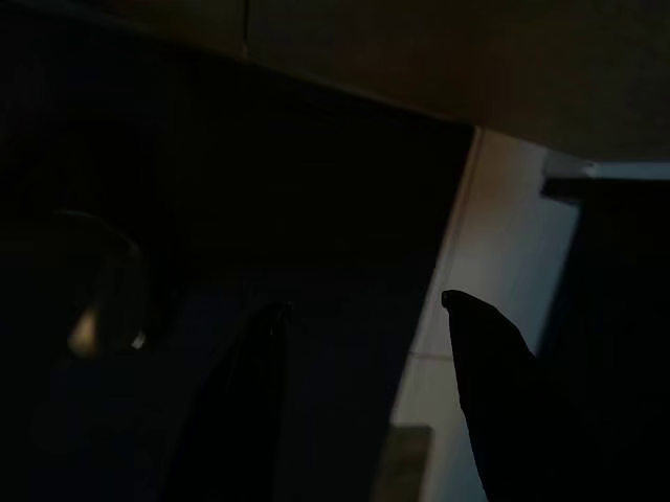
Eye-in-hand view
The spot at [98, 25] or the spot at [300, 295]: which one is farther away from the camera?
a) the spot at [98, 25] b) the spot at [300, 295]
Answer: b)
Between the spot at [538, 331] and the spot at [322, 90], what's closest to the camera?
a) the spot at [538, 331] b) the spot at [322, 90]
Answer: b)
Checking: how far is the spot at [428, 481] from my camera right now?
a) 84 cm b) 41 cm c) 59 cm
Answer: a)
What's the depth to the spot at [550, 230]?
a) 516 cm b) 80 cm c) 149 cm d) 277 cm
Answer: b)
What is the distance between the camera and the spot at [121, 80]?
a) 56 cm b) 110 cm
Answer: a)
Between the spot at [322, 90] and the spot at [98, 25], what's the distance?
a) 30 cm b) 18 cm c) 52 cm
Answer: a)
